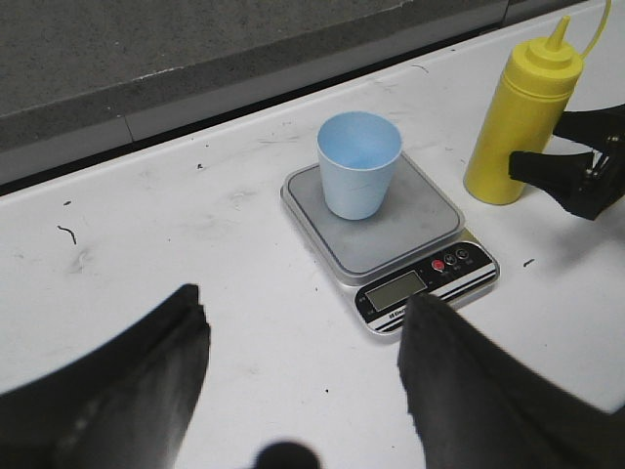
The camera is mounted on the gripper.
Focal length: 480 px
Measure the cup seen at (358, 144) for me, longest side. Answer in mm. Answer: ~100 mm
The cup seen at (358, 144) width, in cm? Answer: ~6.4 cm
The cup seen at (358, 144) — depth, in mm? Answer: ~452 mm
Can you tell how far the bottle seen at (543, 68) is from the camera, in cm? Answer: ~40.9 cm
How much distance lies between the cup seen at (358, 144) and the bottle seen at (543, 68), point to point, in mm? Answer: ~168 mm
